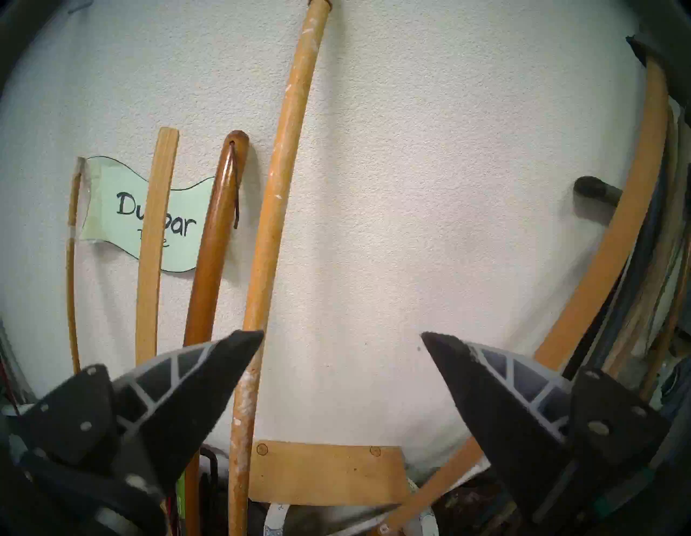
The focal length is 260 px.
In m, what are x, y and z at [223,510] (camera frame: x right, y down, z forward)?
(-0.281, 0.570, 0.498)

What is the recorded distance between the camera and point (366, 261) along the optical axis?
1.374ft

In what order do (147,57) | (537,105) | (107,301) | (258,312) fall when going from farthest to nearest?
1. (107,301)
2. (537,105)
3. (147,57)
4. (258,312)

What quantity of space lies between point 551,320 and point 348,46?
0.635m

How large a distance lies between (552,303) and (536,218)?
0.205 m

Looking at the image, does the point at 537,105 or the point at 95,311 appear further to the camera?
the point at 95,311

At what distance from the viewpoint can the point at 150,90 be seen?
0.958 feet

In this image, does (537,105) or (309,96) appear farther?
(537,105)

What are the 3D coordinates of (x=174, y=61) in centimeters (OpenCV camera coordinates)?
(-22.1, -26.8, 28.2)

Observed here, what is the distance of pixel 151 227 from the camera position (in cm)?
23.6

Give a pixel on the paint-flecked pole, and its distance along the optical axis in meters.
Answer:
(279, 187), 0.248 meters

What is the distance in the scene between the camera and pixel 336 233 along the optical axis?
15.59 inches

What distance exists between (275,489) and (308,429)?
0.142 meters

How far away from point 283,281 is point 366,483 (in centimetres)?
50.2

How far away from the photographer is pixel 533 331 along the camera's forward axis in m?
0.520

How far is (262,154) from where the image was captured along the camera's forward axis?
343 millimetres

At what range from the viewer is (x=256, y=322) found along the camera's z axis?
0.251 meters

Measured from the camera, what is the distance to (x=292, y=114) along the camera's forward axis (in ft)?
0.814
